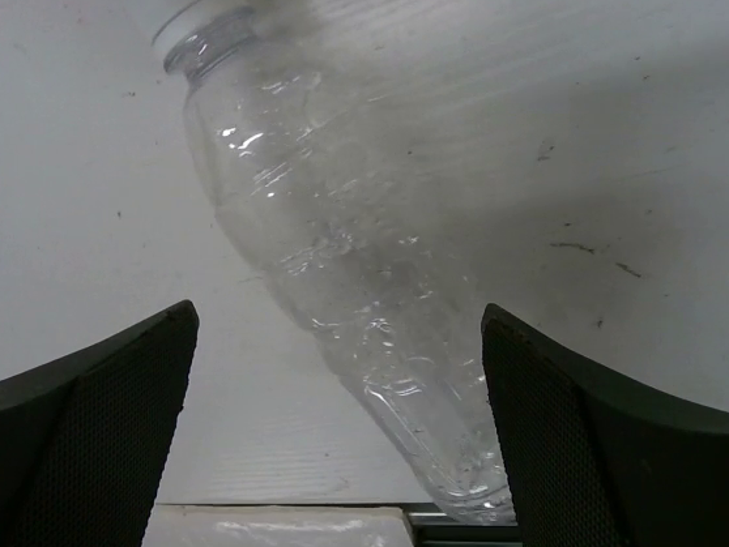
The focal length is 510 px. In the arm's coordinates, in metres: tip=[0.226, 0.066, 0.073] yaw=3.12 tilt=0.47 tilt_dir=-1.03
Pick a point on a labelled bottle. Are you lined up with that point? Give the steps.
Labelled bottle: pixel (297, 184)
Where the gripper would land: (386, 224)
Error right in the picture ≈ -0.035 m
Error up in the picture ≈ 0.015 m
Picture right, in the arm's axes = (cos(yaw), sin(yaw)) = (cos(3.12), sin(3.12)) = (-1.000, 0.022)
Picture up, in the arm's axes = (-sin(yaw), cos(yaw)) = (-0.022, -1.000)
Move = error right × picture right + error up × picture up = -0.035 × (-1.000, 0.022) + 0.015 × (-0.022, -1.000) = (0.035, -0.016) m
New position = tip + move = (0.226, 0.066) + (0.035, -0.016) = (0.261, 0.050) m
Length of the move = √(0.035² + (-0.016)²) = 0.038 m
Lined up (within 0.02 m)? 0.038 ≥ 0.02, so no
